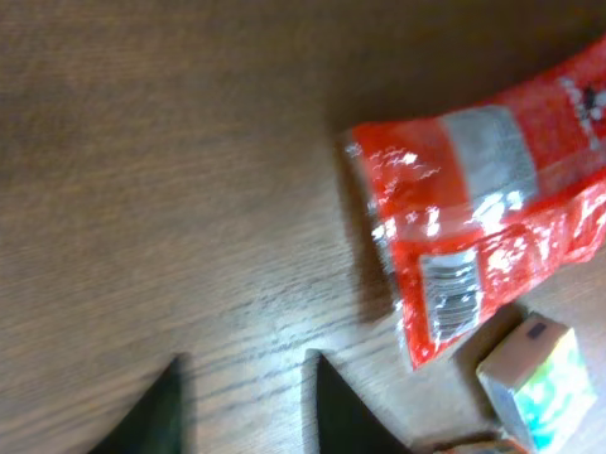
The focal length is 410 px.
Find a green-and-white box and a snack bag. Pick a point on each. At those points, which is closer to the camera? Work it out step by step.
Green-and-white box: pixel (533, 372), depth ≈ 21.7 cm
Snack bag: pixel (487, 177), depth ≈ 15.6 cm
Compare the depths: 15.6 < 21.7
Answer: snack bag
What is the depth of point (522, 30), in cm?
19.1
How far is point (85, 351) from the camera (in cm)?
14.3
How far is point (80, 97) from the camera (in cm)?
12.4
